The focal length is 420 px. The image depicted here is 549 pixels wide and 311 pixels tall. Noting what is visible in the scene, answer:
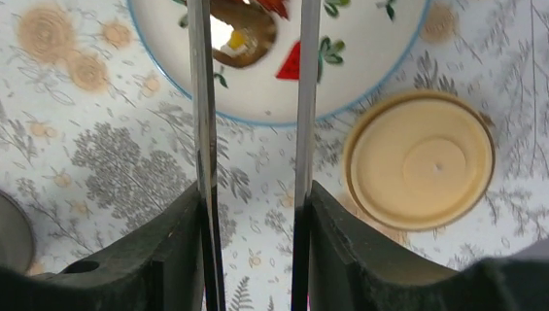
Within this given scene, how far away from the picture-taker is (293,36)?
11.78 inches

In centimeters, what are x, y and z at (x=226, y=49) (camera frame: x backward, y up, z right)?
(-29.7, 7.6, -3.4)

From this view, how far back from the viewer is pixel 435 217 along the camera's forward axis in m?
0.342

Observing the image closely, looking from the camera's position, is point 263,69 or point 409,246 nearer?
point 263,69

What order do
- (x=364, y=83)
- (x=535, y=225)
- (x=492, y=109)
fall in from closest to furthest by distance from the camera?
(x=364, y=83) → (x=492, y=109) → (x=535, y=225)

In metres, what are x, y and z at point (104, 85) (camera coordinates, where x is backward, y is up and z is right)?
(-0.322, 0.055, -0.134)

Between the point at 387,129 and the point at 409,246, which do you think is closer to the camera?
the point at 387,129

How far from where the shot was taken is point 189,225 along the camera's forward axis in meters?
0.103

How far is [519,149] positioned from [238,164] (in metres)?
0.221

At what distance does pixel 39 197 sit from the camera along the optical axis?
0.358 meters

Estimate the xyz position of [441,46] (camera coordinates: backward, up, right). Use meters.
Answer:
(-0.308, 0.080, 0.122)

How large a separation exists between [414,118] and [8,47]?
0.316 metres

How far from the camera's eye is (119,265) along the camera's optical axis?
2.94 inches

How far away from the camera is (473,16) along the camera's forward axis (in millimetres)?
300

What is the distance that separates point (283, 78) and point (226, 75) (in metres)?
0.042

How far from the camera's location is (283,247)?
0.369m

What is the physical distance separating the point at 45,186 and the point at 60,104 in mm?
76

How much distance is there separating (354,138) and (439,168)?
70 mm

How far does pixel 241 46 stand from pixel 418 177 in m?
0.168

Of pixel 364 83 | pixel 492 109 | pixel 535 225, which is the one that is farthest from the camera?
pixel 535 225

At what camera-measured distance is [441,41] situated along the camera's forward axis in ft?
1.005

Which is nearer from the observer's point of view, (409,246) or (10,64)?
(10,64)

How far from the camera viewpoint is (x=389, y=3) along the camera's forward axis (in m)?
0.288
